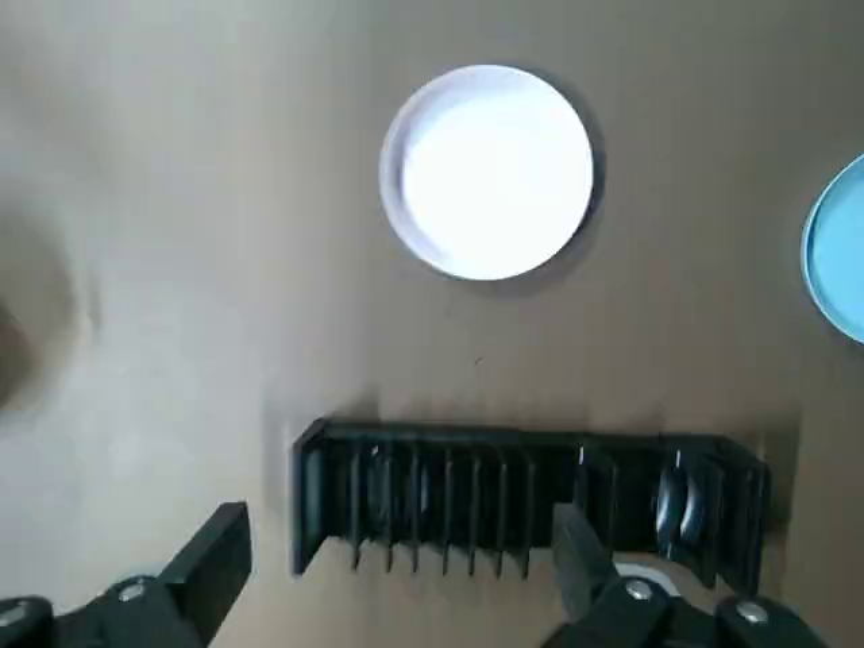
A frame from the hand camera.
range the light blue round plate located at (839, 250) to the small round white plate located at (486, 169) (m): 0.331
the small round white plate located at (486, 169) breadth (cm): 19.6
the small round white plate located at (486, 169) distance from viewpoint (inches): 19.0
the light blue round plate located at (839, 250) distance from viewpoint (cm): 47.4
